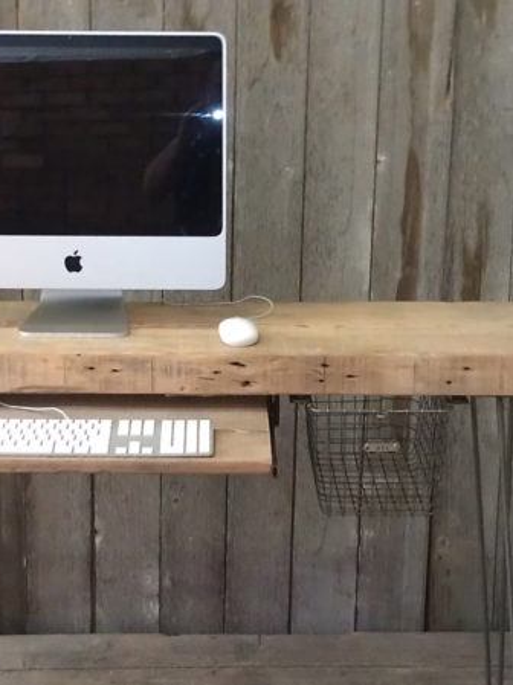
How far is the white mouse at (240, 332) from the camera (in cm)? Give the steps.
Opposite edges: (217, 332), (258, 332)
Actual size ≈ 6.5 cm
Apparent size = 258 − 217 = 41 px
Focal length ≈ 1250 px
Distance from the camera = focal length × actual size / apparent size = 1250 × 6.5 / 41 = 198.2 cm
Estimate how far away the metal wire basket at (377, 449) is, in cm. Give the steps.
Opposite edges: (307, 448), (447, 448)
Actual size ≈ 27.4 cm
Apparent size = 447 − 307 = 140 px
Distance from the camera = focal length × actual size / apparent size = 1250 × 27.4 / 140 = 244.6 cm
